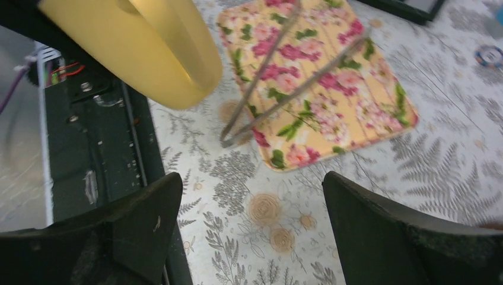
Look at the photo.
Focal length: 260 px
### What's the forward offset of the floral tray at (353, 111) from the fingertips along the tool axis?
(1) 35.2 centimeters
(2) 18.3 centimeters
(2)

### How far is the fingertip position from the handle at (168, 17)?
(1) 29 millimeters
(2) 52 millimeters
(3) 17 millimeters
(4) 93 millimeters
(4)

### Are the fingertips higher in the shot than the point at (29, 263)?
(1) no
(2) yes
(2)

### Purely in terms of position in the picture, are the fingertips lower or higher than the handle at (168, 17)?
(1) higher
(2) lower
(2)

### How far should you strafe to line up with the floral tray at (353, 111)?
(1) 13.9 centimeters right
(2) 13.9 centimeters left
(1)

